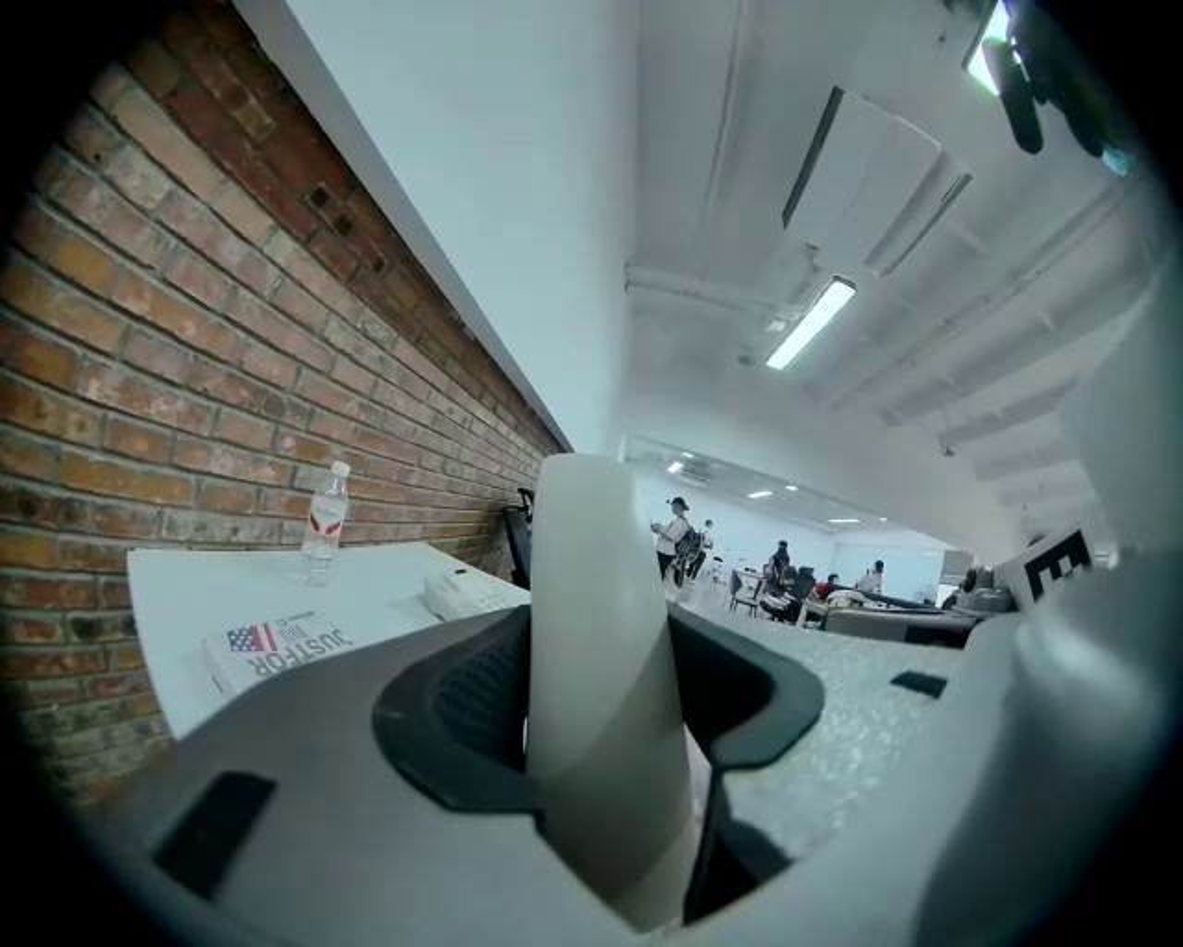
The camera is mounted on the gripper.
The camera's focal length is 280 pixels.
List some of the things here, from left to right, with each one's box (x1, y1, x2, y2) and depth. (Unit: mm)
- office chair: [503, 507, 531, 590], 1306 mm
- ceiling light: [767, 277, 856, 370], 1805 mm
- office chair: [789, 566, 817, 601], 3373 mm

